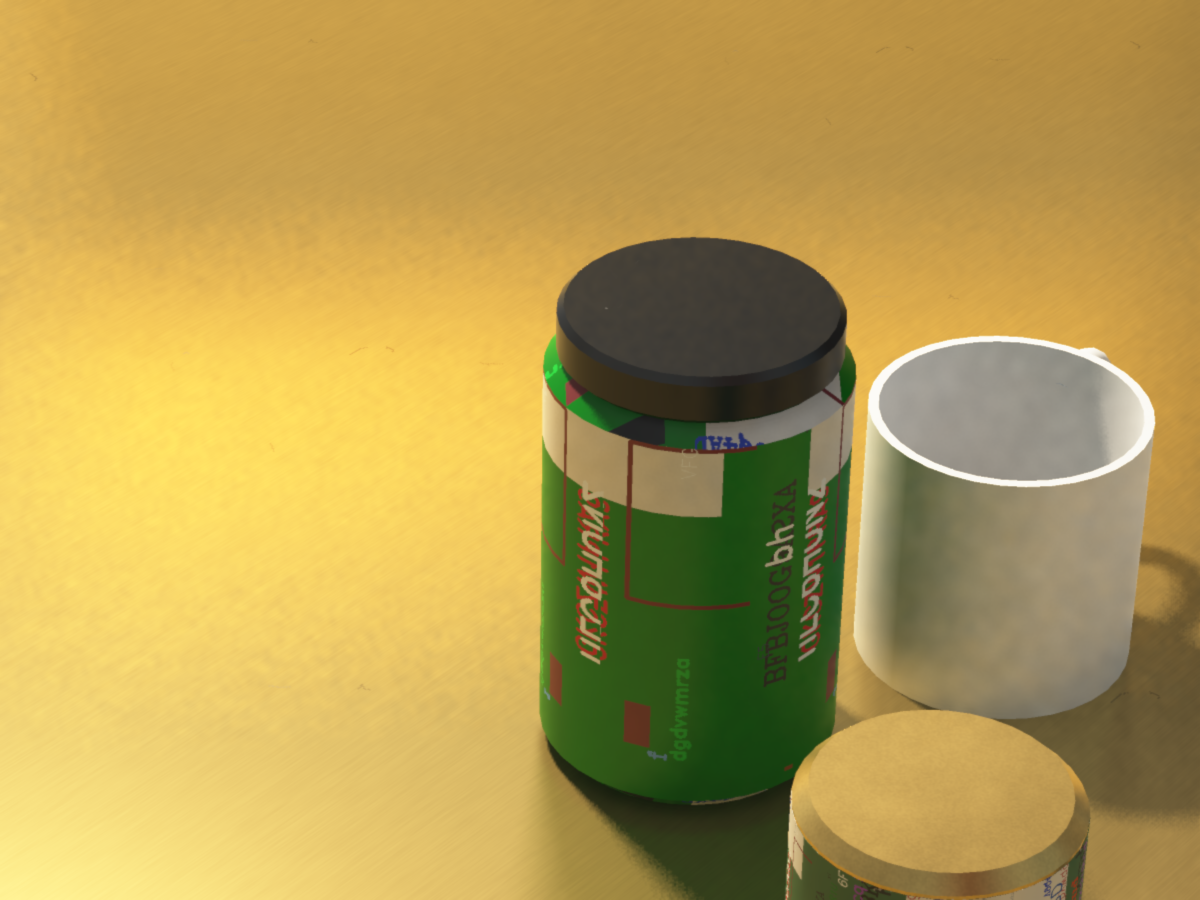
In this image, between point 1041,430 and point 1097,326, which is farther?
point 1097,326

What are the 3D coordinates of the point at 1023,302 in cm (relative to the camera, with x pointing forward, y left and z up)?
(135.2, -15.3, 5.3)

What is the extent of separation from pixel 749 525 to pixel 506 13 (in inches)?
21.52

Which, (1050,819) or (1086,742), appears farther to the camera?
(1086,742)

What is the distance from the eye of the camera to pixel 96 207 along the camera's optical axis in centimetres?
140.0

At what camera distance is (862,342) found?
1.33 m

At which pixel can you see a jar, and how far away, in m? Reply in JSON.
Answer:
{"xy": [694, 518], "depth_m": 1.040}

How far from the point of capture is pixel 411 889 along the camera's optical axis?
1066 millimetres

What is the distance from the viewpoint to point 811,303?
1.06 metres

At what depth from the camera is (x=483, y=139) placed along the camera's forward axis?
1452mm

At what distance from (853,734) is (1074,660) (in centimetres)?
20.3

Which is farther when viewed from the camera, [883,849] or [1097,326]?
[1097,326]

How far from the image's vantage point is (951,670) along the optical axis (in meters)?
1.13

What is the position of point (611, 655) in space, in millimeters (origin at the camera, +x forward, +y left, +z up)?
(1073, -3, -59)

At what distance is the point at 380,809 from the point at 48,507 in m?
0.20

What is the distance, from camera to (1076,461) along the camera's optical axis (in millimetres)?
1176

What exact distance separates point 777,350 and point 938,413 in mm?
151

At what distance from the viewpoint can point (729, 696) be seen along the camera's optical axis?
3.523 feet
